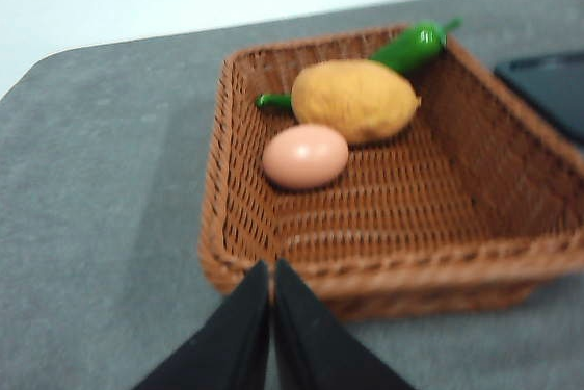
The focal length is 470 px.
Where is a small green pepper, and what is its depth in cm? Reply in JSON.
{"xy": [409, 47], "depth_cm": 38.3}
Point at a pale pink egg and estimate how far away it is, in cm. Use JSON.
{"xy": [306, 157], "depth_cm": 30.8}
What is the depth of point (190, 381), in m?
0.072
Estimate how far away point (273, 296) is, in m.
0.114
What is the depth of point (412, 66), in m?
0.388
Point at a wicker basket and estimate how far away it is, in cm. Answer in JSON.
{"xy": [244, 224], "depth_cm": 26.8}
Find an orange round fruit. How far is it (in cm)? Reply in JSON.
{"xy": [354, 98], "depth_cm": 33.3}
